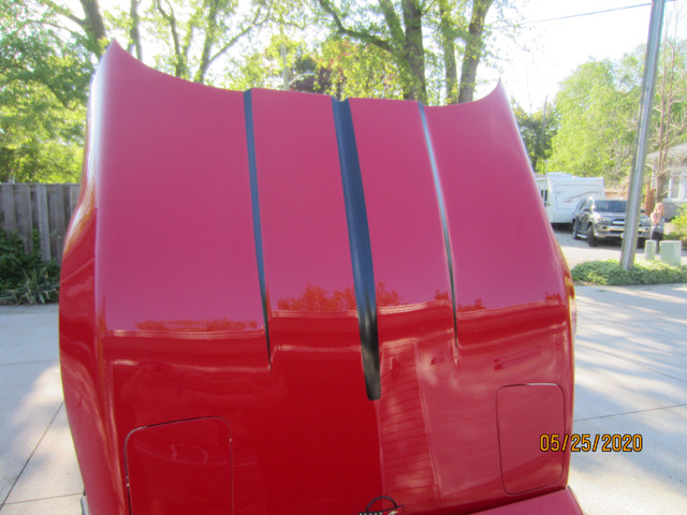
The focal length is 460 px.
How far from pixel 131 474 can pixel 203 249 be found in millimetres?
594

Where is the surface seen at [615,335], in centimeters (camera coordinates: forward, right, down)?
(558, 329, 94)

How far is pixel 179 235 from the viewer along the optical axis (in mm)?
1260

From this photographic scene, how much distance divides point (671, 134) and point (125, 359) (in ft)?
84.6

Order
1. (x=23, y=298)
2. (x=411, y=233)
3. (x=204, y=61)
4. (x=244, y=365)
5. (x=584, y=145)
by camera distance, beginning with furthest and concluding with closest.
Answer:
(x=584, y=145), (x=204, y=61), (x=23, y=298), (x=411, y=233), (x=244, y=365)

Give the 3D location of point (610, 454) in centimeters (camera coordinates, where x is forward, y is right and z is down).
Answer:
(291, 168, 124)

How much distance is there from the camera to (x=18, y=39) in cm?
904

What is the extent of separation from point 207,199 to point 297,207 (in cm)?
26

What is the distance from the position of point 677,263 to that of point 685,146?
15193 mm

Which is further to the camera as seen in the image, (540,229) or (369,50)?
(369,50)

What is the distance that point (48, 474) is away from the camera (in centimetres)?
264

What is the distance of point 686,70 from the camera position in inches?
701

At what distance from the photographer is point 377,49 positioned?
392 inches

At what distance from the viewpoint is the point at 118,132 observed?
1.32 metres

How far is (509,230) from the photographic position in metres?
1.59

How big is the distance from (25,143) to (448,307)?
17827 millimetres

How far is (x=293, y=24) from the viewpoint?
33.4ft

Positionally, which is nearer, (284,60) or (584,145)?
(284,60)

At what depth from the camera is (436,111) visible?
5.61ft

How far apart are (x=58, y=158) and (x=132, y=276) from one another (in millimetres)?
22163

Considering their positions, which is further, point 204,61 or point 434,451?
point 204,61

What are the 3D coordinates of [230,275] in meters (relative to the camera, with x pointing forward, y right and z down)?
(1.26, -0.31, 0.05)

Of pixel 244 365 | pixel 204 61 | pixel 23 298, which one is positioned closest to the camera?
pixel 244 365
